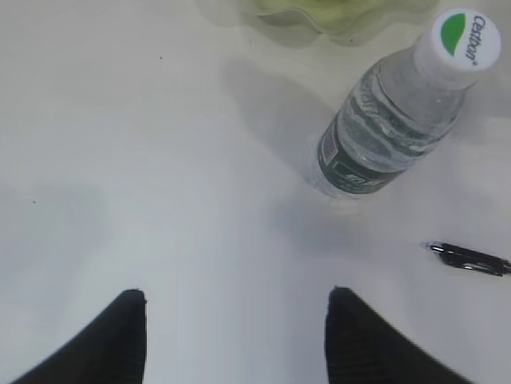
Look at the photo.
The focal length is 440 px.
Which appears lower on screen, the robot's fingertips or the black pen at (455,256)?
The robot's fingertips
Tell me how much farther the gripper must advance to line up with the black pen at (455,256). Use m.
0.207
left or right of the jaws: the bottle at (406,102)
right
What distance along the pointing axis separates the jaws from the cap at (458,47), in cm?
10.4
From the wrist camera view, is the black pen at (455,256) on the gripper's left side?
No
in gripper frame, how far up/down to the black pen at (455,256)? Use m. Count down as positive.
0.089
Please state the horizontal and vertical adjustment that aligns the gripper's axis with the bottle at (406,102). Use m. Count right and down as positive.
0.086, -0.039
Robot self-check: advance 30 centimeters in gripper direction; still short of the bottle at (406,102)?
No
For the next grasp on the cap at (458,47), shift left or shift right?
right
